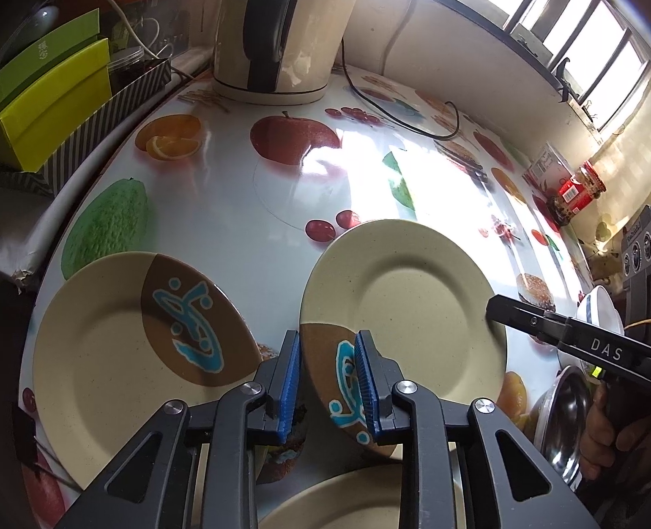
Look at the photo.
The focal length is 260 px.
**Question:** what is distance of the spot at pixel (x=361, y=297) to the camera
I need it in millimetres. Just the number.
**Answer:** 139

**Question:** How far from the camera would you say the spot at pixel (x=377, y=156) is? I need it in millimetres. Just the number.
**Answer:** 235

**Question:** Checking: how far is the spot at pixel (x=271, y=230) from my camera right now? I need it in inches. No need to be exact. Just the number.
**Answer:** 7

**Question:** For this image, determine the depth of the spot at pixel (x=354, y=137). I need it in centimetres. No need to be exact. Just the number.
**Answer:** 24

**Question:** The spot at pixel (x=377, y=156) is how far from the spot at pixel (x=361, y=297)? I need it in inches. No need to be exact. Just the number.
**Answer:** 6

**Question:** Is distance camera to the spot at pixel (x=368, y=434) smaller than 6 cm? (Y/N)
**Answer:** N

